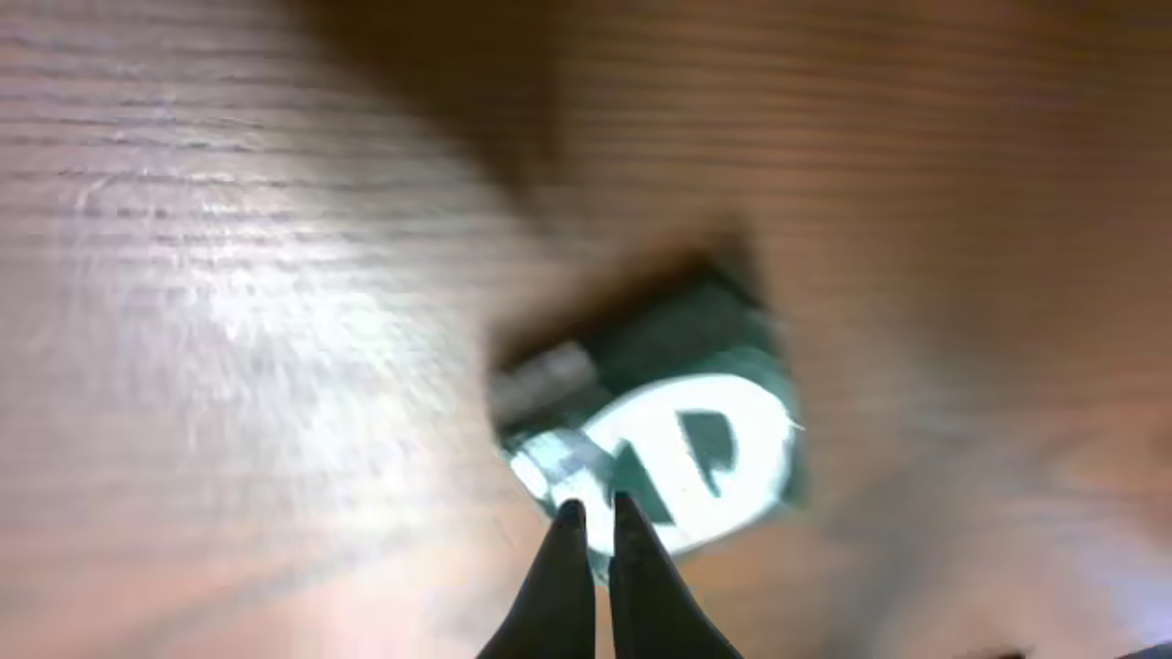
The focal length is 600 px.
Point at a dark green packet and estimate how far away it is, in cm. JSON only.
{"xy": [645, 410], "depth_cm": 12.3}
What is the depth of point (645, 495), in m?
0.13
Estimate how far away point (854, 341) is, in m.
0.17
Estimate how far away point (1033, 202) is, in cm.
16.1
